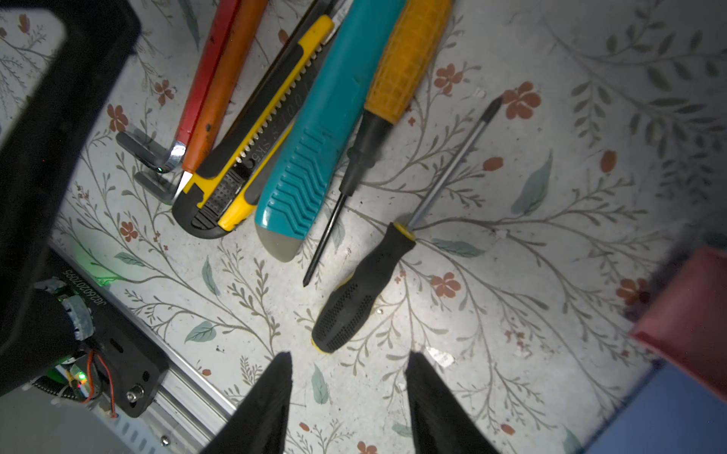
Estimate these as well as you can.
Do you agree or disagree: the gripper isn't to the left of the orange handle at pixel (248, 16) in the wrist camera image.
Agree
After applying np.flipud to the image, which would appear higher, the black-and-yellow screwdriver at pixel (347, 309) or the orange handle at pixel (248, 16)?
The black-and-yellow screwdriver
Scanning the photo from top to bottom, which of the black-and-yellow screwdriver at pixel (347, 309) or the orange handle at pixel (248, 16) would you reach first?
The orange handle
